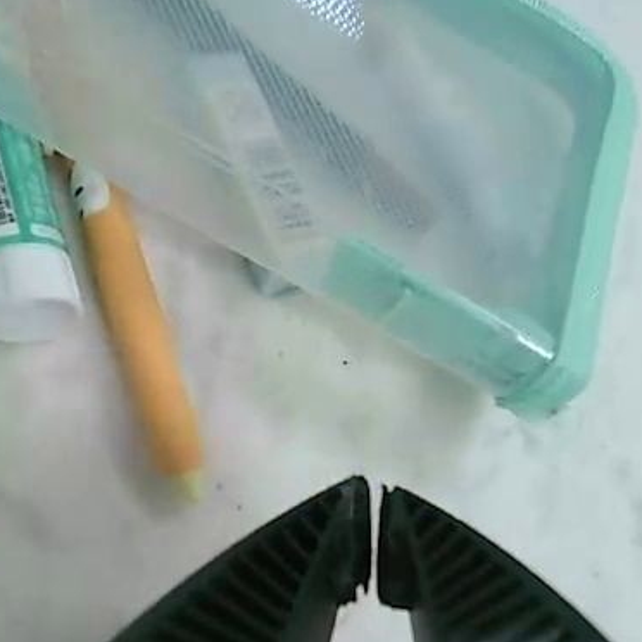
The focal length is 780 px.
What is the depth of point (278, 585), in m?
0.104
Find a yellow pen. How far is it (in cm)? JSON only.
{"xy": [142, 349], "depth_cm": 16.3}
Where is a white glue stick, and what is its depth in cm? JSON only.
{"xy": [4, 225], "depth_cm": 15.2}
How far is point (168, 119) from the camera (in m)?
0.177
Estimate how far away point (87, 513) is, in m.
0.153
